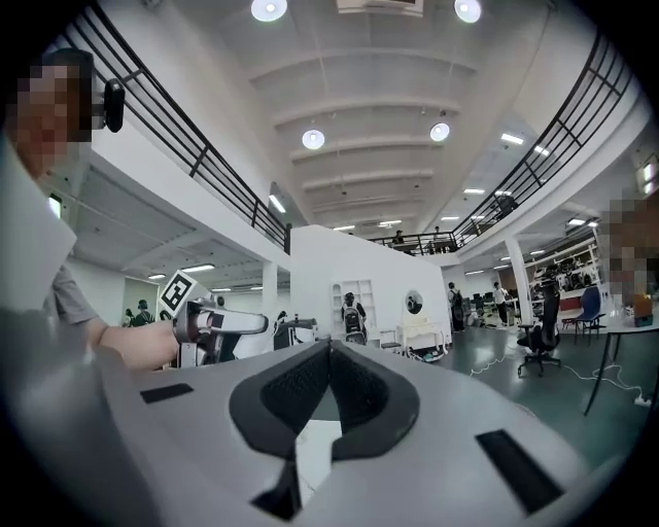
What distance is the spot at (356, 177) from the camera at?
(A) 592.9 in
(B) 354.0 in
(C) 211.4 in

C

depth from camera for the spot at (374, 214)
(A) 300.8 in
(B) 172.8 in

A

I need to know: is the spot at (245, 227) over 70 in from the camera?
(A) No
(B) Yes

B

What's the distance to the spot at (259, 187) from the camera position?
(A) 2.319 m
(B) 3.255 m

B

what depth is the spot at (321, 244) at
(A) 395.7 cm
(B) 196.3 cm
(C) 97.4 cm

A

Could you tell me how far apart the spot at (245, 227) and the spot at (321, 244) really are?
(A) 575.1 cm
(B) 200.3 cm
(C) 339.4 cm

B

